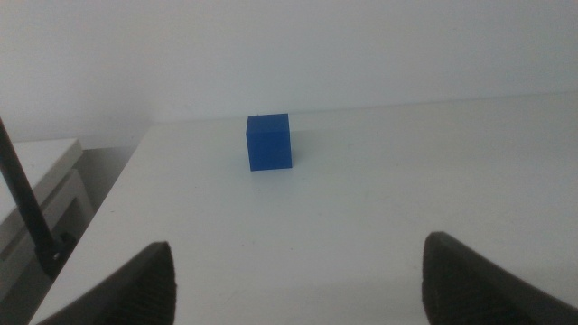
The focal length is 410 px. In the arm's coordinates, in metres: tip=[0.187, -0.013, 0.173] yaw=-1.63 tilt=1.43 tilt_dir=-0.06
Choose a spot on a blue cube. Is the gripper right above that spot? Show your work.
Blue cube: at (269, 143)
Going straight down, the gripper lands: below the picture
Gap right in the picture ≈ -0.031 m
Gap up in the picture ≈ 0.336 m
Picture right, in the arm's axes = (cos(yaw), sin(yaw)) = (cos(-1.63), sin(-1.63)) = (-0.059, -0.998)
Picture up, in the arm's axes = (-sin(yaw), cos(yaw)) = (0.998, -0.059)
Move = gap right × picture right + gap up × picture up = -0.031 × (-0.059, -0.998) + 0.336 × (0.998, -0.059) = (0.337, 0.011) m
New position = tip + move = (0.187, -0.013) + (0.337, 0.011) = (0.524, -0.002) m
Distance to move = √(0.337² + 0.011²) = 0.337 m
Lined up (within 0.02 m)? 0.337 ≥ 0.02, so no
